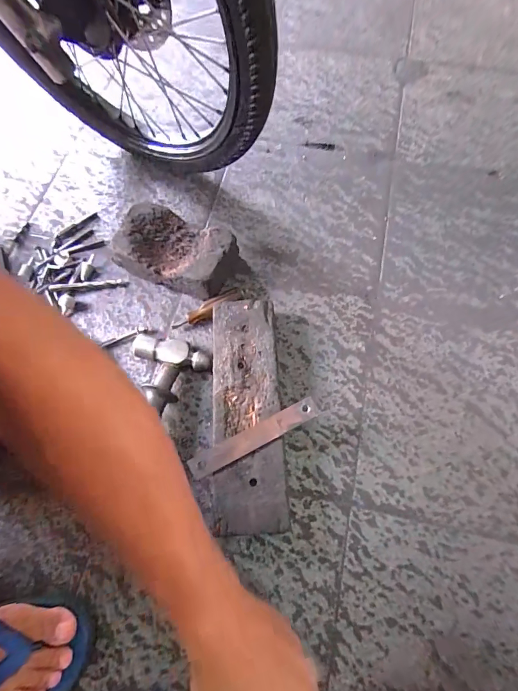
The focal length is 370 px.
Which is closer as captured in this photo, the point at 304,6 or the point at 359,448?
the point at 359,448

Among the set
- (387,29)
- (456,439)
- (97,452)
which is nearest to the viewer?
(97,452)

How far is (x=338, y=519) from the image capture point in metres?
0.459

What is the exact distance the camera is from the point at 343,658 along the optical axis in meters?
0.407

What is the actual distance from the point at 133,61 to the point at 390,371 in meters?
0.550

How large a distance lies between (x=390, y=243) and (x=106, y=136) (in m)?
0.541

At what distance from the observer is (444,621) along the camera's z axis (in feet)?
1.371

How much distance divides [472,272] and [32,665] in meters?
0.751

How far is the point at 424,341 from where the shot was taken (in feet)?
1.766

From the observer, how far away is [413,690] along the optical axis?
397 mm

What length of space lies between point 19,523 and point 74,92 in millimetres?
671

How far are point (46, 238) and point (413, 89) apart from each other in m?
0.760

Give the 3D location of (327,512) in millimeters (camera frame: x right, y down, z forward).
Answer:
(85, 209, 462)

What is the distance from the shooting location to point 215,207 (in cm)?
64.8

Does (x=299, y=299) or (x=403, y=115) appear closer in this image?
(x=299, y=299)

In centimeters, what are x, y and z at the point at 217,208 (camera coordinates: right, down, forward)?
(-7.3, -23.8, 64.4)

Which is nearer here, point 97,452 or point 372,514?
point 97,452

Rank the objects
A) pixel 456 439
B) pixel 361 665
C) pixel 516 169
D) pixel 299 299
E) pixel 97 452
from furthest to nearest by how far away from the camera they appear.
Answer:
pixel 516 169, pixel 299 299, pixel 456 439, pixel 361 665, pixel 97 452

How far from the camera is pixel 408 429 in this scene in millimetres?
496

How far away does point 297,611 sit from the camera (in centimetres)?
42.3

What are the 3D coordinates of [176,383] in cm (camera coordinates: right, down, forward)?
(-11.5, 5.4, 52.1)

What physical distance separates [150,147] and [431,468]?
0.667m

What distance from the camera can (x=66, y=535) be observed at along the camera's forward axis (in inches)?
18.08
